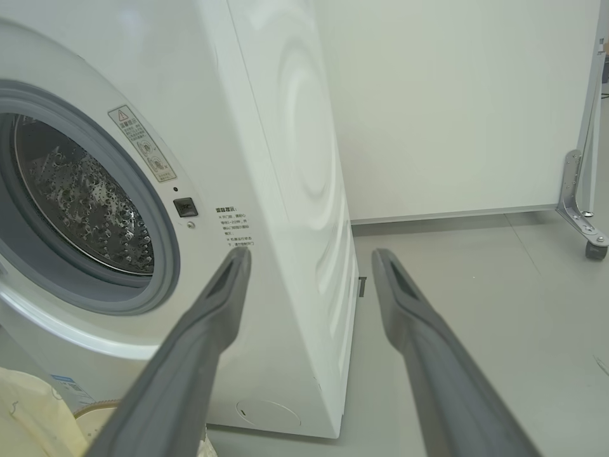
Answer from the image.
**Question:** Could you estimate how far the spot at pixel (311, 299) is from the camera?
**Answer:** 41.6 centimeters

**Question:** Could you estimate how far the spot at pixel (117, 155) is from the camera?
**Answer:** 30.1 centimeters

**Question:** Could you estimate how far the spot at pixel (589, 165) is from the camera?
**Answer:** 81.2 centimeters

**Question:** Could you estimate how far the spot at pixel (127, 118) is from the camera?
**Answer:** 28.1 centimeters

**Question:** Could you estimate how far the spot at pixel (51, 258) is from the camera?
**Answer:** 47.1 centimeters

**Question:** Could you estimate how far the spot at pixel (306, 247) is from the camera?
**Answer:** 40.8 centimeters

